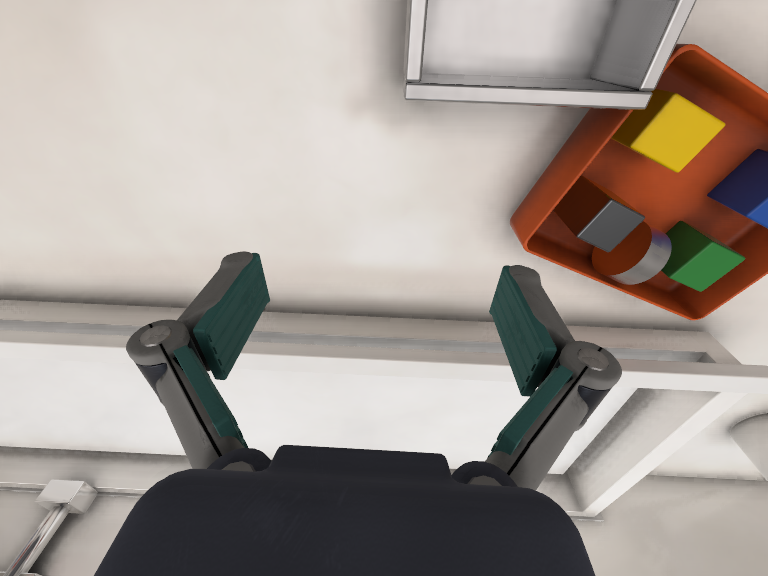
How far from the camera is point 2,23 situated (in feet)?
0.788

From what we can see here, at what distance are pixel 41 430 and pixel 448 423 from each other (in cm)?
71.9

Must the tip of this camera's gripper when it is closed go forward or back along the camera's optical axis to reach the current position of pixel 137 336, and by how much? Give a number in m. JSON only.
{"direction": "back", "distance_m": 0.046}

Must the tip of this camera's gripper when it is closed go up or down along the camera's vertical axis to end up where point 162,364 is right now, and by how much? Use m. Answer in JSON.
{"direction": "down", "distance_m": 0.024}

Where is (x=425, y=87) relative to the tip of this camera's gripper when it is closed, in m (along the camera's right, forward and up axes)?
(0.027, 0.060, 0.119)

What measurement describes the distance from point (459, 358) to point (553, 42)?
273 mm

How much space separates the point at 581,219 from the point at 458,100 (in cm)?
14.9

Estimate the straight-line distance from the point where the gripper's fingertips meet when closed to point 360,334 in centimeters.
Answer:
25.0

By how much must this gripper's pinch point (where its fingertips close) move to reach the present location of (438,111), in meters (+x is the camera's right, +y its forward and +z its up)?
(0.046, 0.130, 0.143)

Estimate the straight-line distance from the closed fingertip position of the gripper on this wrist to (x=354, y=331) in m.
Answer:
0.254

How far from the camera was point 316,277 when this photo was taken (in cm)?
37.6

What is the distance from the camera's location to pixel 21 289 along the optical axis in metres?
0.404

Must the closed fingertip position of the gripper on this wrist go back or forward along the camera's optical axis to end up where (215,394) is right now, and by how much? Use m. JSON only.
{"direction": "back", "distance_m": 0.058}

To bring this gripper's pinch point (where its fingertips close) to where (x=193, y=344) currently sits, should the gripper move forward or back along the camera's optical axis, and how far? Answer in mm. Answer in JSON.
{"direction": "back", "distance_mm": 38}

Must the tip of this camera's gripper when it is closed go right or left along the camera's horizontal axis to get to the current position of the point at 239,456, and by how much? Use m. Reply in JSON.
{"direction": "left", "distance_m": 0.028}

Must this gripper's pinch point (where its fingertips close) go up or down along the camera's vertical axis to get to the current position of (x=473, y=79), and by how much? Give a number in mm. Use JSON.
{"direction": "up", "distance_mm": 138}

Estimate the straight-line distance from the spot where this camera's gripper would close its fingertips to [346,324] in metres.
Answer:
0.263

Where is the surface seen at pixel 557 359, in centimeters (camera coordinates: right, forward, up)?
(5.2, 9.7, -2.2)

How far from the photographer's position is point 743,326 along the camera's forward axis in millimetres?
400

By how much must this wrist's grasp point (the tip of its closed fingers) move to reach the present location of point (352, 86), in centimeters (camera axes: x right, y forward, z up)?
(-2.3, 12.1, 15.8)
